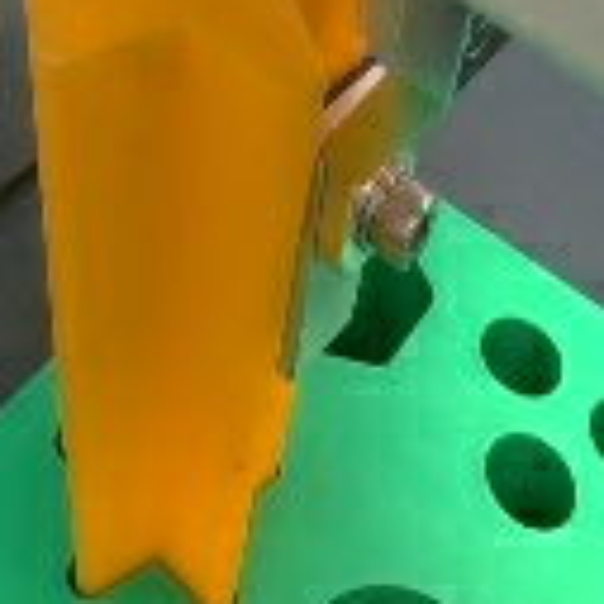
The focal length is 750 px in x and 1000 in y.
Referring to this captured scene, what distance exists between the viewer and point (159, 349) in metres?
0.14

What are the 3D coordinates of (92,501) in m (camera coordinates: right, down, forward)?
(-0.042, 0.030, 0.145)

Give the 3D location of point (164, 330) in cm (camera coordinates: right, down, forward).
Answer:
(-2.5, 0.4, 13.5)

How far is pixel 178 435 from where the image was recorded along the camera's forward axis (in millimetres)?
146

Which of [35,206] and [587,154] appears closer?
[35,206]

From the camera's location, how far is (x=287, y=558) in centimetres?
17.0

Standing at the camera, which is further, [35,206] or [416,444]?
[35,206]

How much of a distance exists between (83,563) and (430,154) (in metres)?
0.23

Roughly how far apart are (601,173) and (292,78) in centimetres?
27.8

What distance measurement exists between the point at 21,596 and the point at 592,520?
0.14 metres

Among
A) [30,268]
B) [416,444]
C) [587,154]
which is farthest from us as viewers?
[587,154]

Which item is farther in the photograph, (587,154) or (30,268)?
(587,154)

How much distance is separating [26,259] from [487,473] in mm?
179

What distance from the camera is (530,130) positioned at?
1.189 ft

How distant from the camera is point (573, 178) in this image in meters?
0.35

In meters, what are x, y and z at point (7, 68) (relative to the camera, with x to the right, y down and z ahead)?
(-0.118, -0.071, 0.292)

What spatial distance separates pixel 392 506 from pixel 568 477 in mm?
47

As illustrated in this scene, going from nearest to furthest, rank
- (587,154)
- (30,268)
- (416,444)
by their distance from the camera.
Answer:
1. (416,444)
2. (30,268)
3. (587,154)

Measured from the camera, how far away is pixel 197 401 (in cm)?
14.2

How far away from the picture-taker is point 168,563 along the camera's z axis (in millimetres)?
163

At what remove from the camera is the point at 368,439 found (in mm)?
192

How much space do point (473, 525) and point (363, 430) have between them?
31 mm

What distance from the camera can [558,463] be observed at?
0.20 meters
